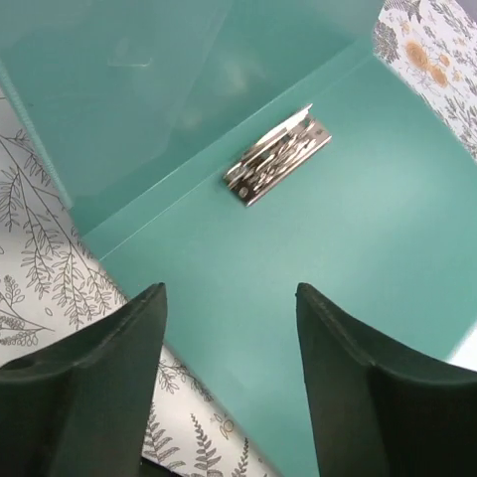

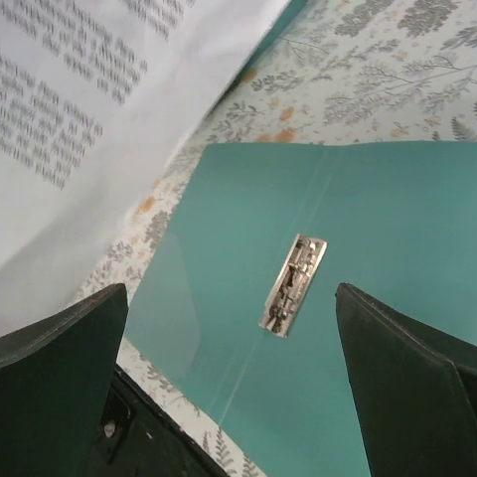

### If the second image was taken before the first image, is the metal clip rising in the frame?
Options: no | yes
yes

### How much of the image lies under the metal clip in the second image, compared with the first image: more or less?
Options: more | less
less

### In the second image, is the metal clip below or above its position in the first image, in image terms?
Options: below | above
below

